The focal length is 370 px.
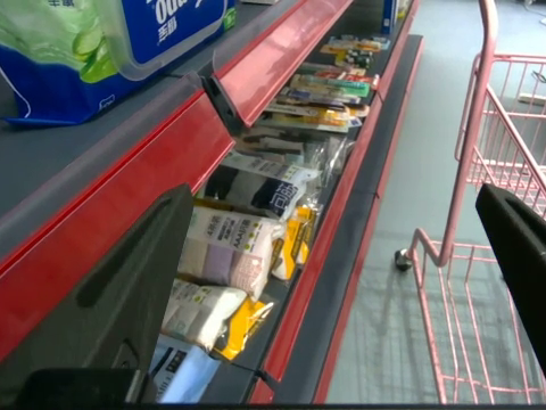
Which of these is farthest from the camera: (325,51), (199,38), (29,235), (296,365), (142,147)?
(325,51)

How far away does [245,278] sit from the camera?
57.8cm

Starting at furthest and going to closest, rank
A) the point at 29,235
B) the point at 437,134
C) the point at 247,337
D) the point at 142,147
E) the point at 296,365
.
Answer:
the point at 437,134, the point at 296,365, the point at 247,337, the point at 142,147, the point at 29,235

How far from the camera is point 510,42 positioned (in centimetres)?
247.2

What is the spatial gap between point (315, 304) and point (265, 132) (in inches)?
18.38

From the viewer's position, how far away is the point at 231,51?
0.25m

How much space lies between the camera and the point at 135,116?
0.644 ft

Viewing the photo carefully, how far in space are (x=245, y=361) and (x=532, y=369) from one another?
2.846 ft

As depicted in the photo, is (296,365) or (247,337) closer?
(247,337)

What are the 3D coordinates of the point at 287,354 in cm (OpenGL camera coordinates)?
(2.2, -22.7, -56.7)

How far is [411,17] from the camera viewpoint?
1575 millimetres

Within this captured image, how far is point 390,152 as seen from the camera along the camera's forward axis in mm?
1483

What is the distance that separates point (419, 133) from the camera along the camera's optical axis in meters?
1.70

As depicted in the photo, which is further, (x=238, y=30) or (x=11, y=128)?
(x=238, y=30)

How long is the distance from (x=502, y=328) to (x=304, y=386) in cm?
62.3

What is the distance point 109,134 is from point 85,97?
1.09 inches

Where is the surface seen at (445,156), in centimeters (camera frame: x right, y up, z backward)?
(75.6, 21.1, -159.7)

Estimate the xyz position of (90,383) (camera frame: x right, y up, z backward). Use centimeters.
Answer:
(-3.0, -3.0, -6.5)

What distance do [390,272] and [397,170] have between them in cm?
50.7

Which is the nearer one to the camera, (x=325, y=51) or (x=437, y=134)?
(x=325, y=51)

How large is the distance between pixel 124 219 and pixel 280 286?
1.516 feet

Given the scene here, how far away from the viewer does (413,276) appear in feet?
3.90

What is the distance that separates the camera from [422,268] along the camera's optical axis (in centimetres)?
116.0
